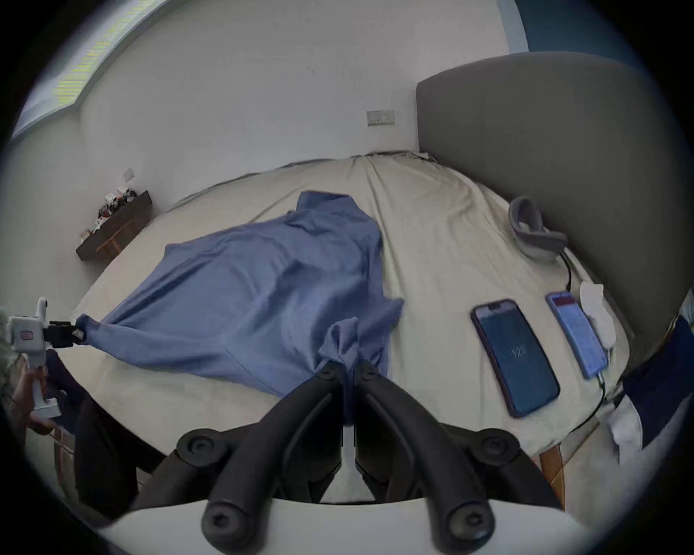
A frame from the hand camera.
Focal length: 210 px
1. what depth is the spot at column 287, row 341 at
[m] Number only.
0.214
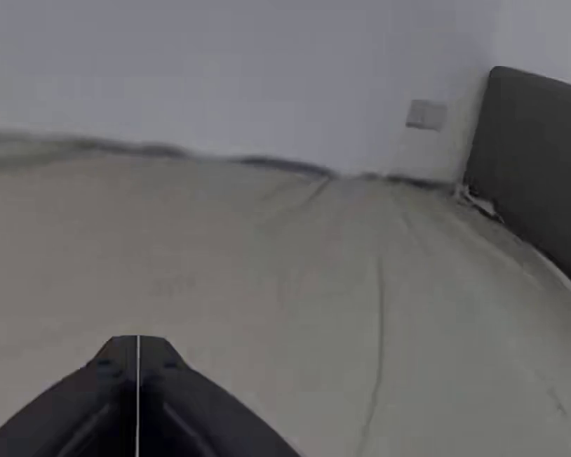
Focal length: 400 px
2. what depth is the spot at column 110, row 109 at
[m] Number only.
1.157
